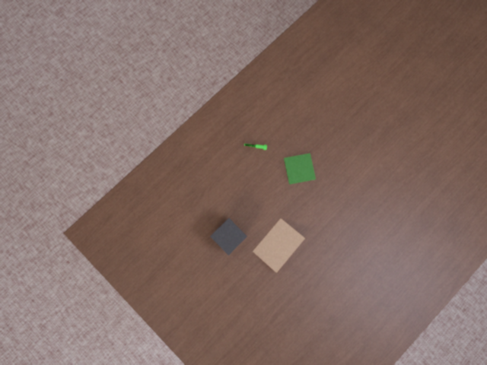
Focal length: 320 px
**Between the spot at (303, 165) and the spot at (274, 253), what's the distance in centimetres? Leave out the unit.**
17.4

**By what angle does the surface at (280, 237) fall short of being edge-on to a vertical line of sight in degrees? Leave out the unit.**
74

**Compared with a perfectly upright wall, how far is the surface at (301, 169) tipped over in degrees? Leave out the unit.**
90

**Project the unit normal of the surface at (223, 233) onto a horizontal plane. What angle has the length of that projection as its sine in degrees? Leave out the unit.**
0

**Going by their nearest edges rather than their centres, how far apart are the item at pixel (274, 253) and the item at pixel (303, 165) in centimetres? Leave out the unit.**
6.6

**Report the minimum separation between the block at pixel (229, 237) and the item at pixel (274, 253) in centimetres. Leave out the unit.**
2.8

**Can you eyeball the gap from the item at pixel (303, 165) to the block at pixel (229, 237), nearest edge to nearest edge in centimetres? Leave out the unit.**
12.5

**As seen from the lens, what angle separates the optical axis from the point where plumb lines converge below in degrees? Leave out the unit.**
7

